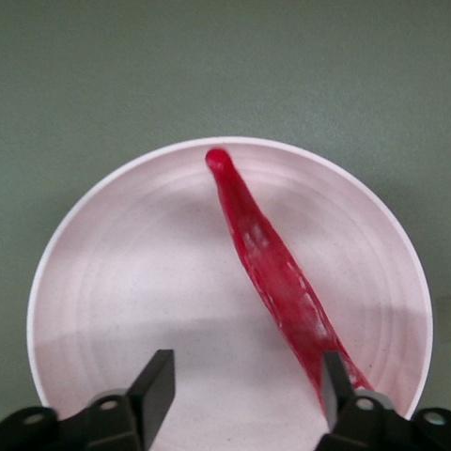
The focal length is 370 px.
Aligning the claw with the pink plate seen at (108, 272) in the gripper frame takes 7.5cm to the left and 3.7cm up.
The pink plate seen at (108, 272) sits 8.9cm from the gripper's fingertips.
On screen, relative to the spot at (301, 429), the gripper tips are higher.
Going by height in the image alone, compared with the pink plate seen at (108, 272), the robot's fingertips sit lower.
